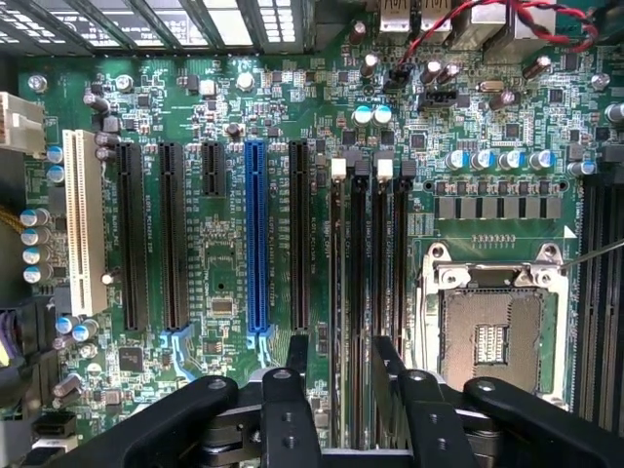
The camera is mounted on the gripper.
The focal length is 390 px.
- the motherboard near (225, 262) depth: 191mm.
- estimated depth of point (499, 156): 186mm.
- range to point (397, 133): 185mm.
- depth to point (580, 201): 187mm.
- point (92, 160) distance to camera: 177mm.
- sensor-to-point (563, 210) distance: 187mm.
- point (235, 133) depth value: 182mm.
